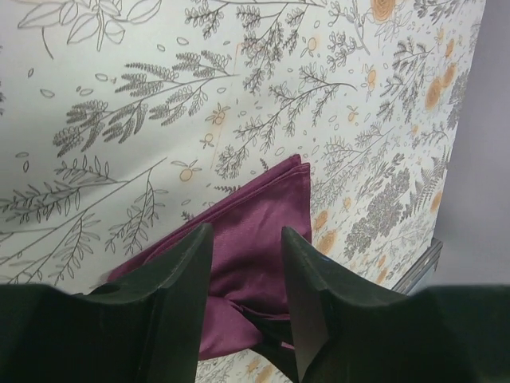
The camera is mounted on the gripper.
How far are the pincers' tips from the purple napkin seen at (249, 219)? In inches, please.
3.9
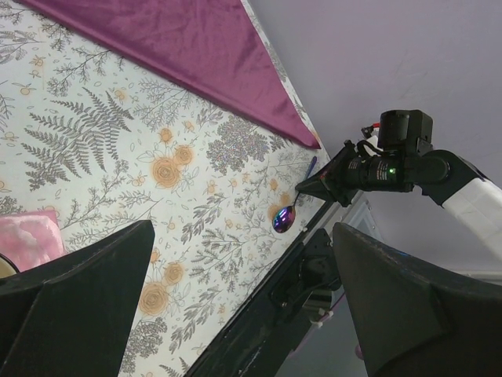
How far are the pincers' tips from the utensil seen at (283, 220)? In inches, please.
16.8
